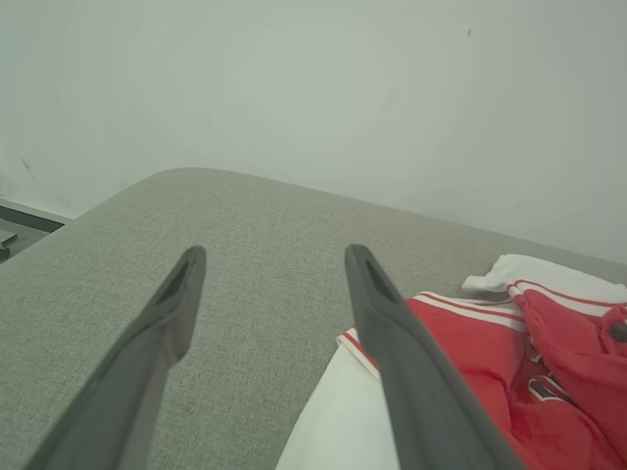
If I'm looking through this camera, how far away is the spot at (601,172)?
About 60.1 centimeters from the camera.
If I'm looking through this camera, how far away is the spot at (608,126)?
About 57.3 centimeters from the camera.
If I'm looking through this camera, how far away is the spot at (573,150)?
About 59.4 centimeters from the camera.
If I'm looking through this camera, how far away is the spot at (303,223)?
About 38.8 centimeters from the camera.
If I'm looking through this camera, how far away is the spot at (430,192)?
About 64.9 centimeters from the camera.
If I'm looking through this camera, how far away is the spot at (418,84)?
About 57.8 centimeters from the camera.
